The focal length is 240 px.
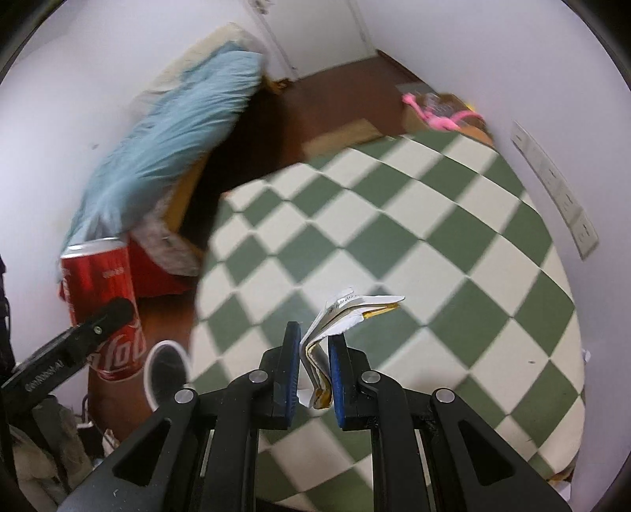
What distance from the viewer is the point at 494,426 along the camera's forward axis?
0.514 ft

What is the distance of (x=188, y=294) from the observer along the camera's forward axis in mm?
1051

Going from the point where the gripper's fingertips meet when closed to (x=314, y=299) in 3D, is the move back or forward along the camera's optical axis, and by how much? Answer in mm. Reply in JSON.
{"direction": "forward", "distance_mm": 176}

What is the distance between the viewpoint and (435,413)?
0.191ft

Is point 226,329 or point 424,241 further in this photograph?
point 226,329

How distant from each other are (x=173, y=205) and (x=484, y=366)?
0.916m

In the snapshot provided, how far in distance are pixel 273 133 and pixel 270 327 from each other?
1503 mm

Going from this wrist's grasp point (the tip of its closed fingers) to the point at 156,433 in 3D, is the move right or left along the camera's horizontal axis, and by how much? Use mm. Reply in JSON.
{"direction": "left", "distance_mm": 47}

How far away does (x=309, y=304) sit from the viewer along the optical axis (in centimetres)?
30.5

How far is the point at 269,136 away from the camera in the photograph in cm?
143.3

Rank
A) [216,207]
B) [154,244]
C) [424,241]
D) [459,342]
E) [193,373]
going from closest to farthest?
[459,342] → [424,241] → [193,373] → [154,244] → [216,207]

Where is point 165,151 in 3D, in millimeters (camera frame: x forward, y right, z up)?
(634, -493, 386)

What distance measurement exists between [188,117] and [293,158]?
59.4 cm

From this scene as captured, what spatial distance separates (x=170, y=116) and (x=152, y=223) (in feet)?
2.799

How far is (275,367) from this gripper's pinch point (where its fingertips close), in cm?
4.8

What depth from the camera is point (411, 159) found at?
13.53 inches

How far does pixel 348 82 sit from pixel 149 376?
2164mm

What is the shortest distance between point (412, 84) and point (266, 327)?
1469 mm

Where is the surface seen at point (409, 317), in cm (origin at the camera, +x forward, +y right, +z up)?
(25.0, 10.4, -5.5)

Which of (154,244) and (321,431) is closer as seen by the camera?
(321,431)

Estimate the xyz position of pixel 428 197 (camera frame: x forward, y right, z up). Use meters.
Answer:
(0.302, 0.160, 0.098)

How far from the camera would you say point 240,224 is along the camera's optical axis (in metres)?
0.428

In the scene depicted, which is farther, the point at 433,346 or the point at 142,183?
the point at 142,183

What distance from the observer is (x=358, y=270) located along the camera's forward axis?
29.9 centimetres

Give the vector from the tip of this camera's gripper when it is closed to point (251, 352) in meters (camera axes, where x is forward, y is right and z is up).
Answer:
(0.178, -0.085, -0.077)

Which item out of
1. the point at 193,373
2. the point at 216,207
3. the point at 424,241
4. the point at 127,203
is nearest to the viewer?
the point at 424,241

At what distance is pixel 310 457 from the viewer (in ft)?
0.712
